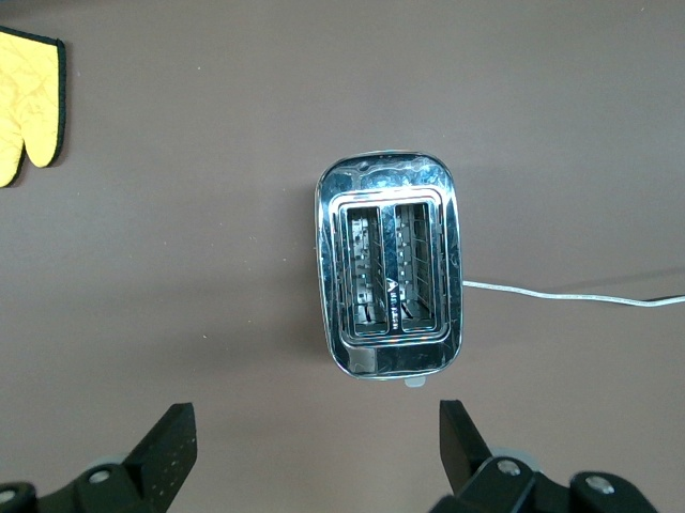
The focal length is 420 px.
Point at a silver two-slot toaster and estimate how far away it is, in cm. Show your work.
Location: (389, 255)
Opposite edges: (382, 151), (397, 377)
Size in pixels = sqrt((397 - 382)^2 + (377 - 151)^2) = 226 px
Actual size: about 24.6 cm
Depth = focal length * actual size / size in pixels = 420 * 24.6 / 226 = 45.7 cm
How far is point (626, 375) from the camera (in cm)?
64.0
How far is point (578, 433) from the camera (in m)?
0.649
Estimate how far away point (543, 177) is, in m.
0.611
